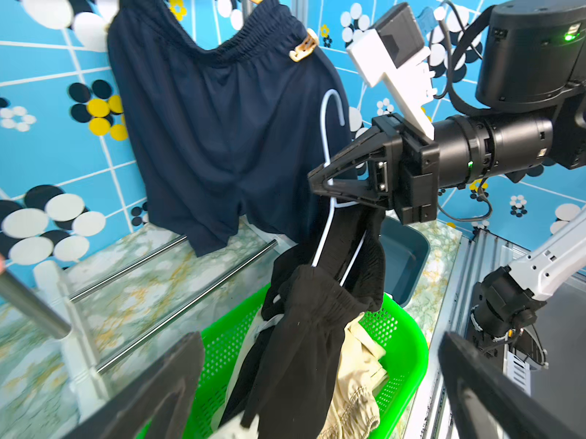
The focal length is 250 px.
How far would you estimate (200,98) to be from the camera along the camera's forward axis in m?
0.41

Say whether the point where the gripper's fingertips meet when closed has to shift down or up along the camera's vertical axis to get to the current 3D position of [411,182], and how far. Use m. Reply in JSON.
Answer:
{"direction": "up", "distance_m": 0.073}

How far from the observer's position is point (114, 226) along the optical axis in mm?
633

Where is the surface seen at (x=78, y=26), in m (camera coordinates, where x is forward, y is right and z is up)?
(0.435, -0.359, 0.305)

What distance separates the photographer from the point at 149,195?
606mm

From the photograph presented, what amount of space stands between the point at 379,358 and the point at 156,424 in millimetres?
437

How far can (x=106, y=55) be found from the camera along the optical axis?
0.48 m

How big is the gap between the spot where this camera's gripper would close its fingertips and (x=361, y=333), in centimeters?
38.7

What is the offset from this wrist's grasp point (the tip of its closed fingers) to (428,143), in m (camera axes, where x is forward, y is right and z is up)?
(0.072, 0.090, 0.098)

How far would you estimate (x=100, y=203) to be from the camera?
58.7cm

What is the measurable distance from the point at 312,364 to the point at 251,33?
0.36 metres

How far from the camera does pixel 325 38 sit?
734 mm

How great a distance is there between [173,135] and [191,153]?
0.04 metres

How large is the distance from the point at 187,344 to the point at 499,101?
0.24m

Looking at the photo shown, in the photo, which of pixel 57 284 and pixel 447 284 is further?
pixel 447 284

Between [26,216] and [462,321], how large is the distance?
88.4cm

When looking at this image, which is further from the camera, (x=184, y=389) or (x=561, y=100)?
(x=561, y=100)

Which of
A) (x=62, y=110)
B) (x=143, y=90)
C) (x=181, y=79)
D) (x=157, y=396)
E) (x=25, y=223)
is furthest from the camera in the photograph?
(x=25, y=223)

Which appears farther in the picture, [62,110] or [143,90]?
[62,110]

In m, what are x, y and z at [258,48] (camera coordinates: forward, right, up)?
(0.334, -0.046, 0.222)

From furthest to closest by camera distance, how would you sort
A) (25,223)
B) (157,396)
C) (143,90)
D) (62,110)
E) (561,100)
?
(25,223) > (62,110) > (143,90) > (561,100) > (157,396)

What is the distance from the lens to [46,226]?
0.53 meters

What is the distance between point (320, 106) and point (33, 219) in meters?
0.57

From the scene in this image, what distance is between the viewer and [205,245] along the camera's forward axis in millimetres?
622

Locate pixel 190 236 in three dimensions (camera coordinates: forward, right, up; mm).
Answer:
(612, -237, -36)

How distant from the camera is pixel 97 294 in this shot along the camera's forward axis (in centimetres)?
55.2

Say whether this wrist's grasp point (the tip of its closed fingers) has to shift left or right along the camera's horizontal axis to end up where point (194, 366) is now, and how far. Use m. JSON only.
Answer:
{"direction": "left", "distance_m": 0.046}
